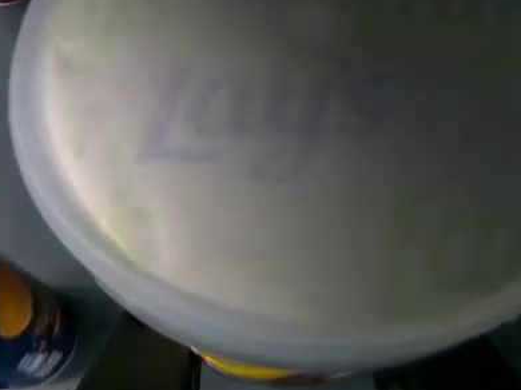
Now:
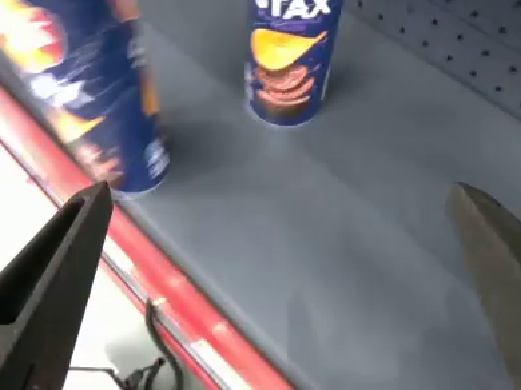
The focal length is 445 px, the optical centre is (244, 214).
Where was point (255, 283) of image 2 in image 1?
out of view
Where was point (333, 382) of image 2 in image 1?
out of view
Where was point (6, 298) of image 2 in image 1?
on the gripper
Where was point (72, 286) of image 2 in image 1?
on the gripper
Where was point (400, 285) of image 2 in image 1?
out of view
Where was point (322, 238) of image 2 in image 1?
out of view
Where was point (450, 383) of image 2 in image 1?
out of view
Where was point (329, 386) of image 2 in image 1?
out of view
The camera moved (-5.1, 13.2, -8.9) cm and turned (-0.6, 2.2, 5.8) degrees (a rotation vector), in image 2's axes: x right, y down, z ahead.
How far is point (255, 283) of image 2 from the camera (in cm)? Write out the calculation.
In image 1: out of view, so can't triangulate
Estimated depth ≈ 31.1 cm
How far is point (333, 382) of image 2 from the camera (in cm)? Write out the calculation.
In image 1: out of view, so can't triangulate
Estimated depth ≈ 28.1 cm
